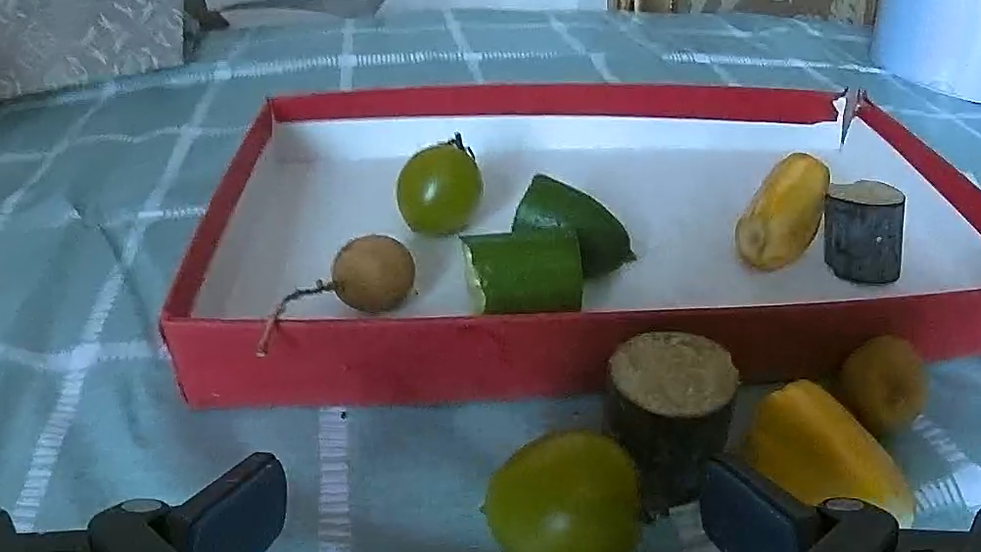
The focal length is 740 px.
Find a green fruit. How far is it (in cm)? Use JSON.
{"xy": [563, 508], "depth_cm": 14.9}
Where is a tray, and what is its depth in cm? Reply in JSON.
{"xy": [677, 159], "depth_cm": 36.0}
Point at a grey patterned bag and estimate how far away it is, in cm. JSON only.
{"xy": [69, 4], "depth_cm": 44.8}
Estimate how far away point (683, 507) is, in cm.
18.2
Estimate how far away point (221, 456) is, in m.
0.19
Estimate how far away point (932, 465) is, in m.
0.19
